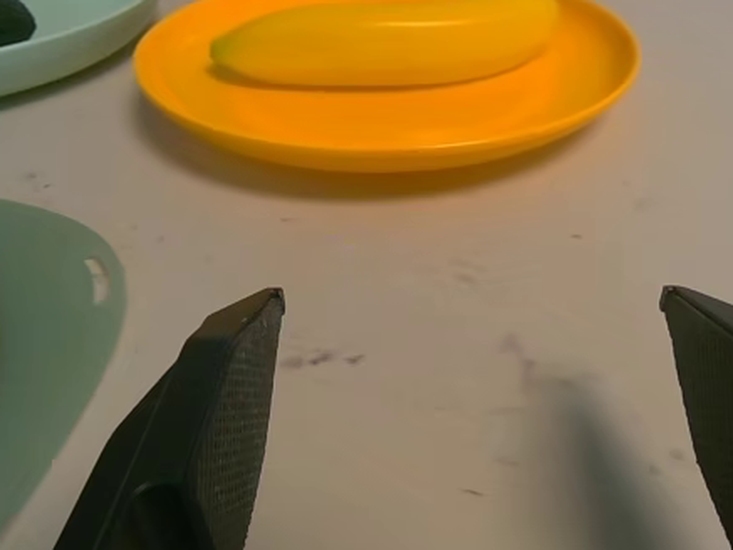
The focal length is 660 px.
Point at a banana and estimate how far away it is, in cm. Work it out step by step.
Pixel: (445, 41)
Edges: (221, 66), (555, 19)
Apparent span = √((555 - 221)² + (66 - 19)²) = 337 px
Physical span ≈ 13.8 cm
Depth = focal length × physical span / apparent span = 660 × 13.8 / 337 = 27.0 cm
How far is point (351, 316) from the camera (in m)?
0.168
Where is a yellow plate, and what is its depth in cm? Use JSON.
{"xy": [500, 116], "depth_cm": 24.7}
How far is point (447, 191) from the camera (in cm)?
21.3
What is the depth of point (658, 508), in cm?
12.6
